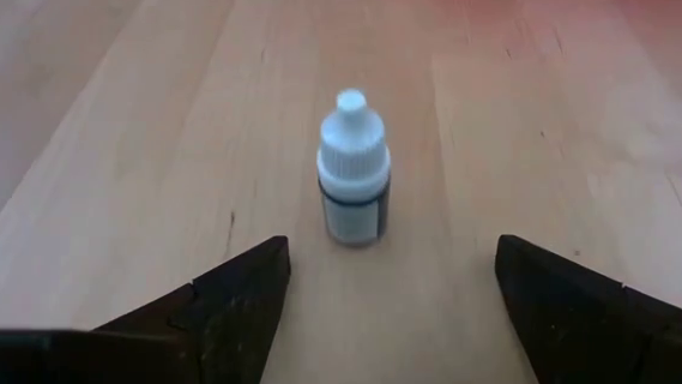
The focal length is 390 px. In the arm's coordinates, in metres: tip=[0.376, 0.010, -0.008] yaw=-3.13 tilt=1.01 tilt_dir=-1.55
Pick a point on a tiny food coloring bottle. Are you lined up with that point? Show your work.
Tiny food coloring bottle: pixel (354, 173)
Spot straight below the gripper: (396, 255)
Error right in the image ~ -0.011 m
Error up in the image ~ 0.004 m
Image right, in the arm's axes = (cos(yaw), sin(yaw)) = (cos(-3.13), sin(-3.13)) = (-1.000, -0.012)
Image up, in the arm's axes = (-sin(yaw), cos(yaw)) = (0.012, -1.000)
Move = error right * image right + error up * image up = -0.011 * (-1.000, -0.012) + 0.004 * (0.012, -1.000) = (0.011, -0.004) m
Goal = tip + move = (0.376, 0.010) + (0.011, -0.004) = (0.387, 0.006) m
Length of the move = sqrt(0.011**2 + (-0.004)**2) = 0.012 m
Lined up (within 0.02 m)? 0.012 < 0.02, so yes
